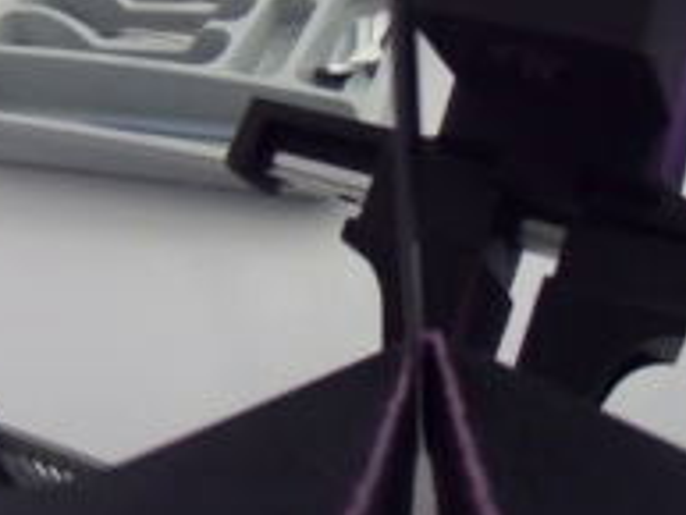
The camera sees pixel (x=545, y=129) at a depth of 15.5 cm.
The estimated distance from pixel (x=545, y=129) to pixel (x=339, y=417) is 9.8 cm.
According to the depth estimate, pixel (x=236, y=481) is 5.8 cm from the camera.
